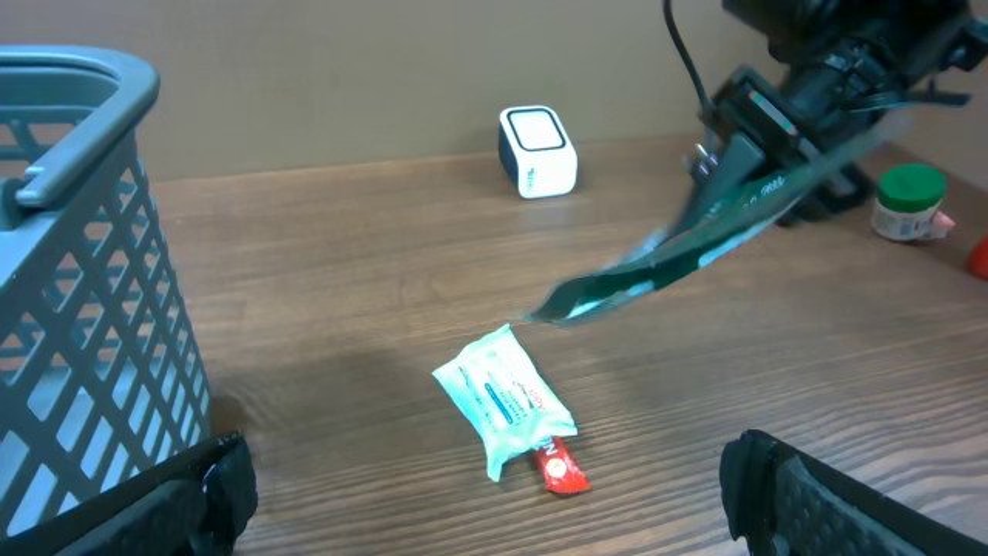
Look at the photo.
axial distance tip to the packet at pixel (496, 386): 26 cm
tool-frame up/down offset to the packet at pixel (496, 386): 19 cm down
